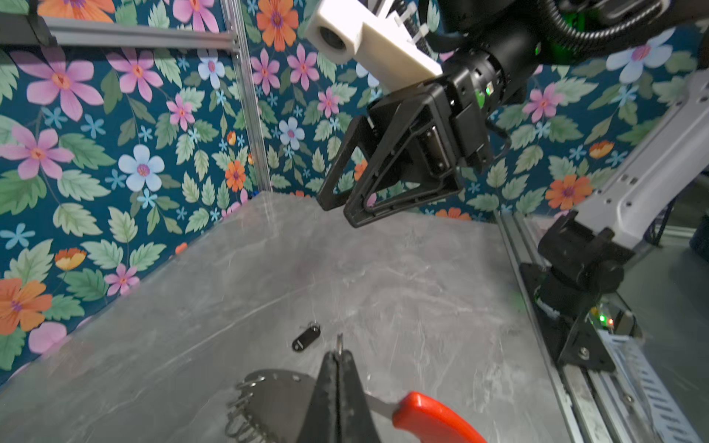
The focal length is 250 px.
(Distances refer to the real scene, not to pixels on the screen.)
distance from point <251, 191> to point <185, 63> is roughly thirty-seven centimetres
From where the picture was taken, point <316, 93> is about sixty-nine centimetres away.
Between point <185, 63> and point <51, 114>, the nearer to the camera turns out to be point <51, 114>.
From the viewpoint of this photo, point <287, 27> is sixty-four centimetres away.
